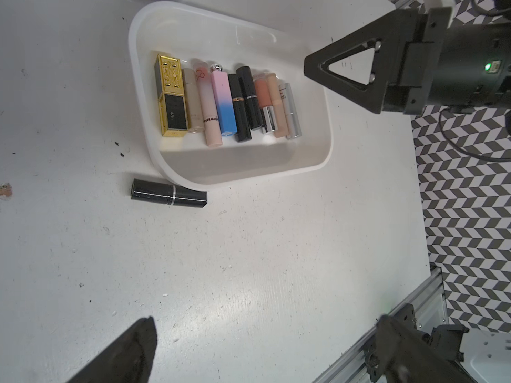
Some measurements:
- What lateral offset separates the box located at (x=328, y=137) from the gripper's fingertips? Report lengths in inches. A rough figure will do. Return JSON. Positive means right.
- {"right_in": 5}
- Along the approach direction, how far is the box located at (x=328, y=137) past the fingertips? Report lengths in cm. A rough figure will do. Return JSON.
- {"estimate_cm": 30}
